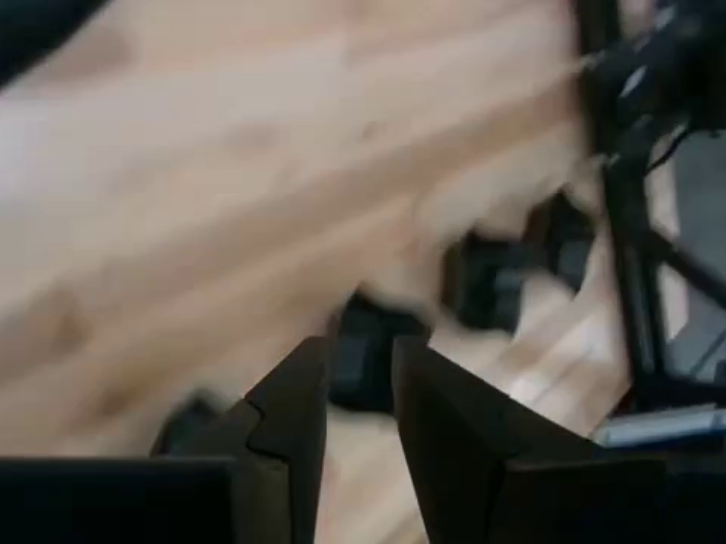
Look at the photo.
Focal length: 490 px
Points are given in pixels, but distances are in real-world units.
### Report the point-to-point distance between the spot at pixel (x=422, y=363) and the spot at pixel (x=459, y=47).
39.6 cm.

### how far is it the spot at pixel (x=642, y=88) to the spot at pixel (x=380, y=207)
34.5 cm.

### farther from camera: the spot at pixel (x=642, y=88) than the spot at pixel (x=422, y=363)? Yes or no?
Yes.

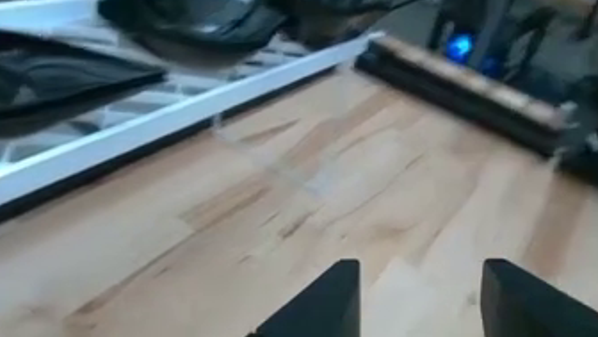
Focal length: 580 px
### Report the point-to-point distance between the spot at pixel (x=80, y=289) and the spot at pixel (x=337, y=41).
24.9 cm.

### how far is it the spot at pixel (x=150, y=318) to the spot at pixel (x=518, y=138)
50.4 cm.

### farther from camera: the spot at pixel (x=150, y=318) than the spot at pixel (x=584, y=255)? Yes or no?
No.

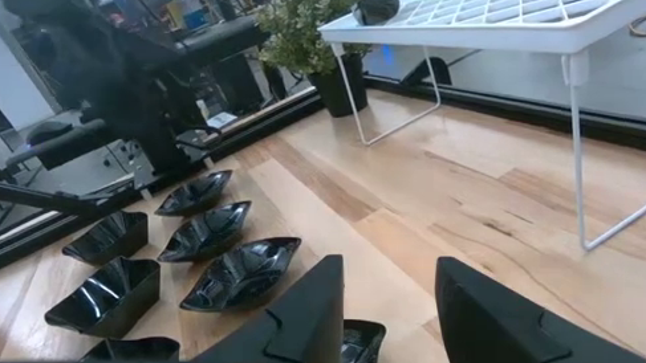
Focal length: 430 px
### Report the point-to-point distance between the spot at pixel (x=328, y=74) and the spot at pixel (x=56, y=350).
46.8 cm.

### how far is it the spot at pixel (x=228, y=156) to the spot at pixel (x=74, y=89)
25.0 cm.

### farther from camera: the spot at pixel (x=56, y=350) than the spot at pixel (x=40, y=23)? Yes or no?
No.

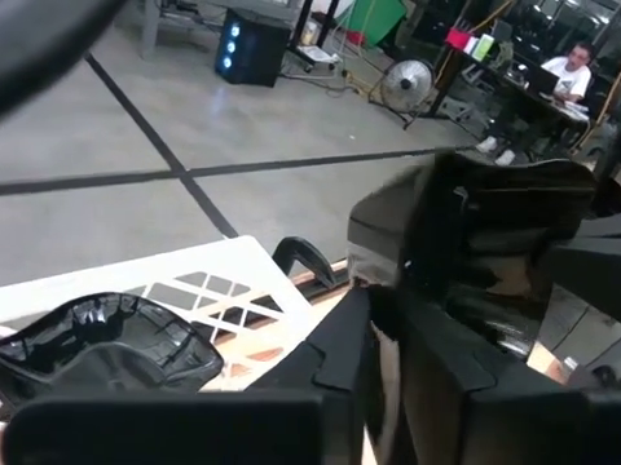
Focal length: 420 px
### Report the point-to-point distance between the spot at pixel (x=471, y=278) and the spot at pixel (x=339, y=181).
262.0 cm.

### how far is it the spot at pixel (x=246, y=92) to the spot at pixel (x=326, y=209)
143.5 cm.

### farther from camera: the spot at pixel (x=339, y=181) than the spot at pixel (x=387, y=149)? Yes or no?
No.

